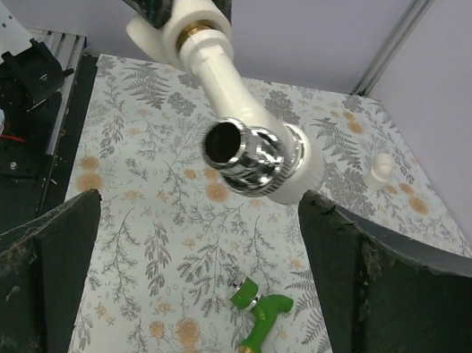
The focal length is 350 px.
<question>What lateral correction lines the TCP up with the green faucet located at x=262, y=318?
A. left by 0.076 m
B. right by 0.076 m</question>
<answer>B. right by 0.076 m</answer>
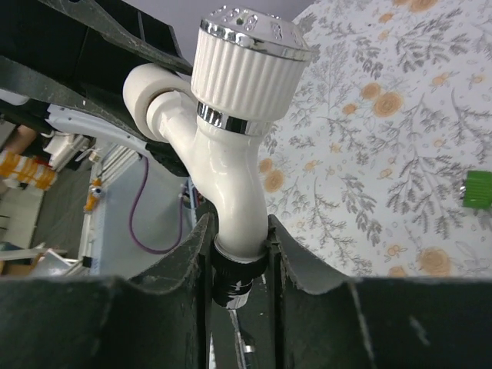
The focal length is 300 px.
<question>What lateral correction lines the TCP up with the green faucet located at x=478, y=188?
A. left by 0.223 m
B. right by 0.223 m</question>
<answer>B. right by 0.223 m</answer>
